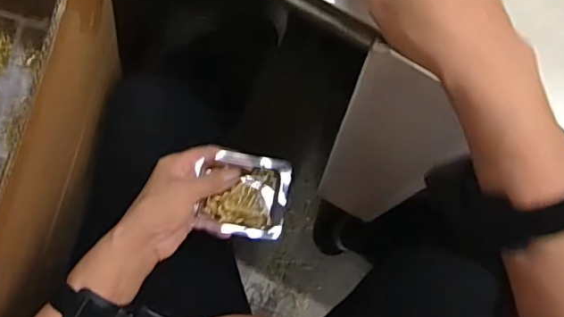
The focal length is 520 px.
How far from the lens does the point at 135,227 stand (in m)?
0.429

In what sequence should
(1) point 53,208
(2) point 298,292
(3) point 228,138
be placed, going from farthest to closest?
(2) point 298,292 → (3) point 228,138 → (1) point 53,208

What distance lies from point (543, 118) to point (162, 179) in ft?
0.983

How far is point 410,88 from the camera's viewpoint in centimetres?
40.7

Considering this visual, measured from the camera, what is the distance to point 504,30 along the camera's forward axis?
0.980 feet

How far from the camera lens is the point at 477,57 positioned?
291mm

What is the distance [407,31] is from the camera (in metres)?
0.309

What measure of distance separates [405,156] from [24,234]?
339 mm

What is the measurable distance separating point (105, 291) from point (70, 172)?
158mm

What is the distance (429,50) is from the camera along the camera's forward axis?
30.3 cm

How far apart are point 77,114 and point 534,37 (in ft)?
1.327

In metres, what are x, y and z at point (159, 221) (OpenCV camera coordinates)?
(-0.106, 0.055, 0.433)

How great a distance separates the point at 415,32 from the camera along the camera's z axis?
1.004 feet

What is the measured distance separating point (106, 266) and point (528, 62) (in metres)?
0.337

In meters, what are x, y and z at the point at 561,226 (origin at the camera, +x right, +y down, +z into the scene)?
(0.155, 0.038, 0.300)

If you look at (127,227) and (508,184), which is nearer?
(508,184)

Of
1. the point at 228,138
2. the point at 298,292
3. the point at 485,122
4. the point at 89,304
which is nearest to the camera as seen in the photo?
the point at 485,122

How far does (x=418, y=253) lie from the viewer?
66.4cm

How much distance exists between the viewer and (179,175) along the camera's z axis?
0.464 meters

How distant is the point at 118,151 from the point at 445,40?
443 millimetres

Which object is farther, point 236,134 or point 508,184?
point 236,134

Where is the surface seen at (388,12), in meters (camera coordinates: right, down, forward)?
(0.062, -0.086, 0.319)
